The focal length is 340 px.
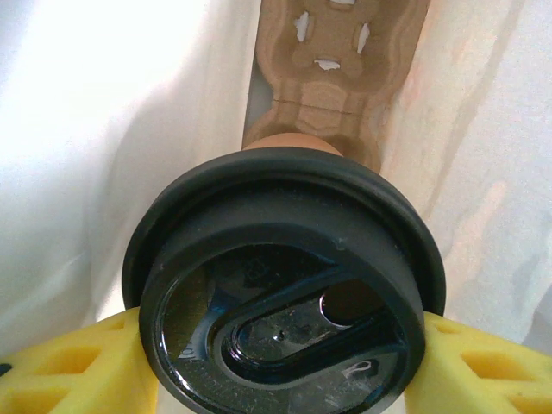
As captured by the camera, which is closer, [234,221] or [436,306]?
[234,221]

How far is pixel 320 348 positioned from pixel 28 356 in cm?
6.3

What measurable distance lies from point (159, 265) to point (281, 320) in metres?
0.032

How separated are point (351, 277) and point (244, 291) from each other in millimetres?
25

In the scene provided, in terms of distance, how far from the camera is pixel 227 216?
0.071m

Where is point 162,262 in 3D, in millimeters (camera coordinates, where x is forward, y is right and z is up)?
(71, -24, -12)

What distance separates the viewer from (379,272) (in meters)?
0.068

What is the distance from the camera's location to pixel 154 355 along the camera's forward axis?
0.081 metres

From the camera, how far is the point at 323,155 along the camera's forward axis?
0.079 meters

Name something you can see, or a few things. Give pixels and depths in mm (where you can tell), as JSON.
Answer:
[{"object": "takeout coffee", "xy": [284, 284], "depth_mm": 76}, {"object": "brown moulded-pulp cup carrier", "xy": [332, 52]}]

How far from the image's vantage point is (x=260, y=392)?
8.7 centimetres

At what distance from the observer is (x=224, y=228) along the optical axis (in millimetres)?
67

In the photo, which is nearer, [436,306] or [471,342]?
[471,342]

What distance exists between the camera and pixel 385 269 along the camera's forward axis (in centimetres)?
7.0

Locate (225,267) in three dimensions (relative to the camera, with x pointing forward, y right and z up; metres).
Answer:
(0.075, -0.011, -0.014)

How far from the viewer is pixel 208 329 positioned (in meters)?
0.080

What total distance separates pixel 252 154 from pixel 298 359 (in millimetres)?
52
